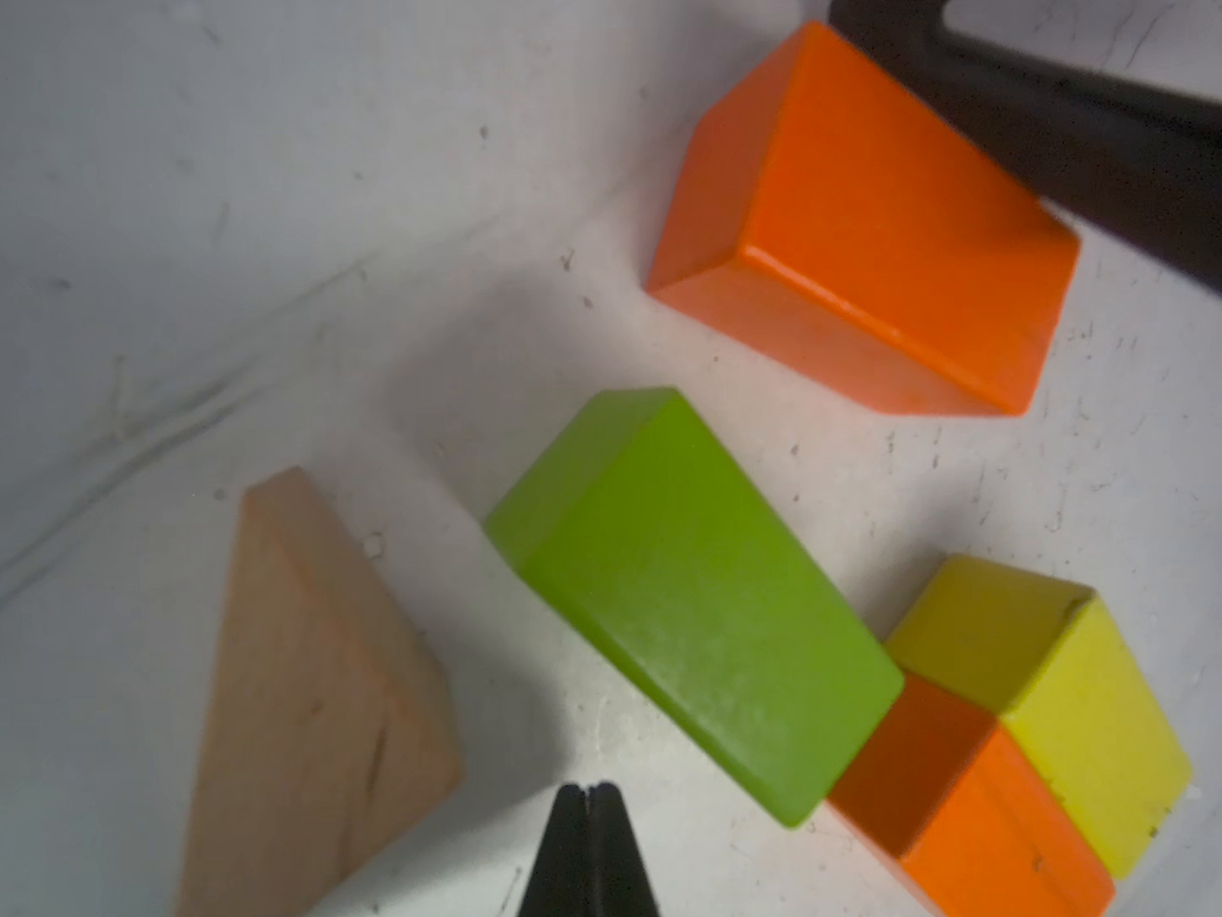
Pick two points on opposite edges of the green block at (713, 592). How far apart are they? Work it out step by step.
Physical span ~ 2.9 cm
Edges: (631, 679), (781, 521)
Span in pixels = sqrt((781 - 631)**2 + (679 - 521)**2) = 218 px
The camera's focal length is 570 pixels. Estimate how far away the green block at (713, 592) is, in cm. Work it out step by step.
Depth = focal length * physical span / span in pixels = 570 * 2.9 / 218 = 7.6 cm
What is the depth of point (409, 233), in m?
0.085
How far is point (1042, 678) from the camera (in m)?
0.102
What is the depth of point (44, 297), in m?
0.072
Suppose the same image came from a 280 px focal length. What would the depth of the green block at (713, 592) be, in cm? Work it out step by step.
Depth = focal length * physical span / span in pixels = 280 * 2.9 / 218 = 3.7 cm
